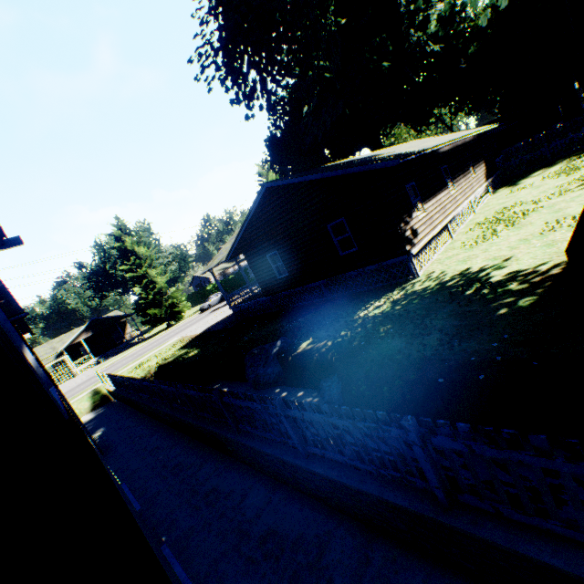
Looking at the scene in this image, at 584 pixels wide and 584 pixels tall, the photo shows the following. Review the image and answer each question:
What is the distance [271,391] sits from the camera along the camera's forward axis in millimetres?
10992

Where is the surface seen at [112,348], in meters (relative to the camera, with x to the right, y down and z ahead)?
(-30.51, 9.55, 49.69)

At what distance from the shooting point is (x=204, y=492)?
7422mm

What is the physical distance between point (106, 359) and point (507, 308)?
180 ft

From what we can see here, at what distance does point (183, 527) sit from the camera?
21.7 feet

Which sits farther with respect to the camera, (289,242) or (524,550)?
(289,242)

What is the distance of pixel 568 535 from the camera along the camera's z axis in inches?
104

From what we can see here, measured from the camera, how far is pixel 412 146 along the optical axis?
16.6 m

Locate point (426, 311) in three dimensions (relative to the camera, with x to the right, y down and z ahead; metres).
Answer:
(4.03, 0.59, 8.74)

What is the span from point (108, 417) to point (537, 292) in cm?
2208

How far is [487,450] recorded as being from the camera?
279 centimetres

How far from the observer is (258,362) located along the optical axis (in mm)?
11742

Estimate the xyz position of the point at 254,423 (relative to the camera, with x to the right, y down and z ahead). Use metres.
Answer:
(-0.84, 2.92, 6.47)

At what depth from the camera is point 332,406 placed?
4.21 m

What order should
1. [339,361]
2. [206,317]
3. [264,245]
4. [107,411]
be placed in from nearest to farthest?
1. [339,361]
2. [264,245]
3. [107,411]
4. [206,317]

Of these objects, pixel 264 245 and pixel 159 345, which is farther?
pixel 159 345

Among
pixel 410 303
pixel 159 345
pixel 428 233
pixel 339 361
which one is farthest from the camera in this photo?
pixel 159 345

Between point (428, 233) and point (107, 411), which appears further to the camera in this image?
point (107, 411)

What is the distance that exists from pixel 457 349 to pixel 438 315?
2038mm

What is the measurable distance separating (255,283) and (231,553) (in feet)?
145

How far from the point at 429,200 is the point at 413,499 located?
44.4 ft

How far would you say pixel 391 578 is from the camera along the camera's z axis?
3.98 meters

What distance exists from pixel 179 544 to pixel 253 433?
2.64 meters
